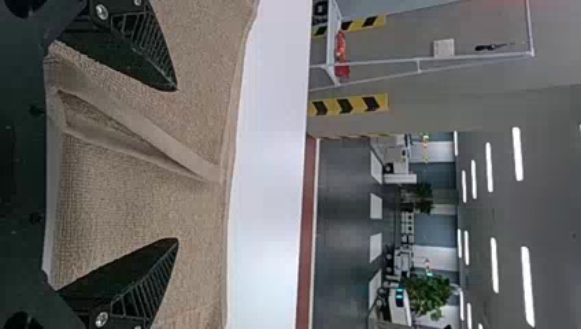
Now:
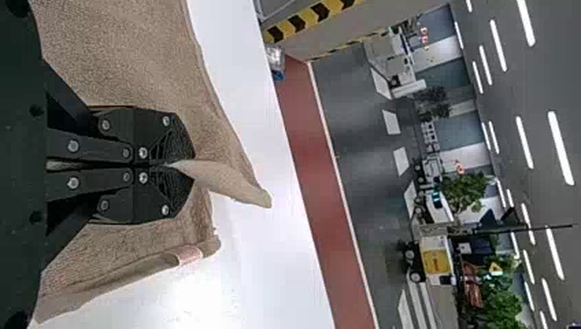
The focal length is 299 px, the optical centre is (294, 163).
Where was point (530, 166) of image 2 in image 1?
[495, 290]
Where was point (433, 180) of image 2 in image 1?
[401, 273]
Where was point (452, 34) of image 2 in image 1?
[450, 140]
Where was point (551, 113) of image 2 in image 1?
[524, 247]
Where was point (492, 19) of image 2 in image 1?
[488, 142]
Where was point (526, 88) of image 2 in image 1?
[506, 215]
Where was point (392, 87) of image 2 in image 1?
[385, 172]
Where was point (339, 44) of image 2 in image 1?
[350, 134]
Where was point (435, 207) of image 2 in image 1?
[396, 304]
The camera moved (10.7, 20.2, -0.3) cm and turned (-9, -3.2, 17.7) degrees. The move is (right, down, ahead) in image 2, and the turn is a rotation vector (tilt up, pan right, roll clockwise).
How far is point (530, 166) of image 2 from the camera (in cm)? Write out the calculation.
In image 1: (495, 290)
Lens distortion: small
With the camera's turn undone = (495, 290) rotated by (9, 3.2, -17.7) degrees = (535, 174)
Shift in y = 174 - 166 = 8 px, too small to triangulate
Estimated depth ≈ 660.2 cm
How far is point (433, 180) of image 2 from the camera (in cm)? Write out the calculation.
In image 1: (401, 273)
Lens distortion: small
With the camera's turn undone = (401, 273) rotated by (9, 3.2, -17.7) degrees = (437, 186)
Shift in y = 186 - 180 = 6 px, too small to triangulate
Estimated depth ≈ 842.6 cm
